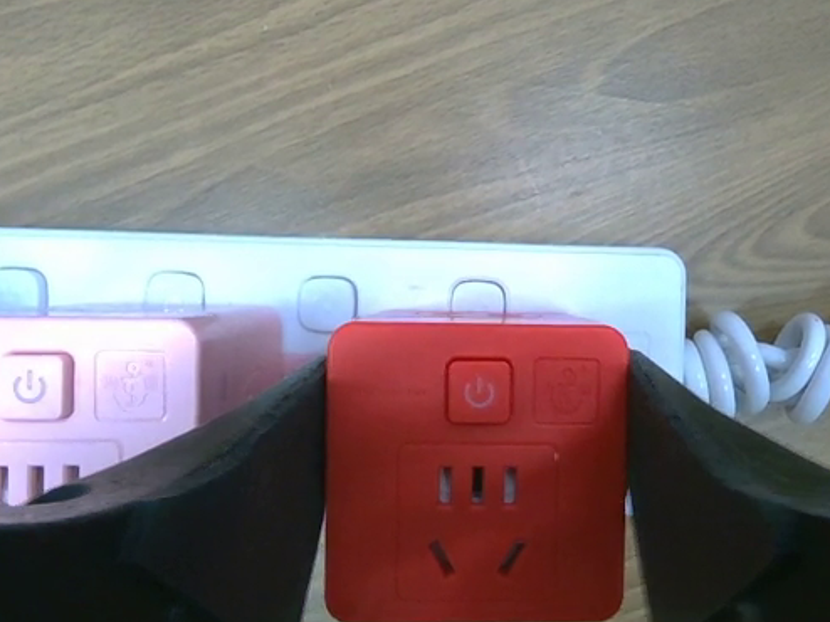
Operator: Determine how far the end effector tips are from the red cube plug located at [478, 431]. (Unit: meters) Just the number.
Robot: 0.023
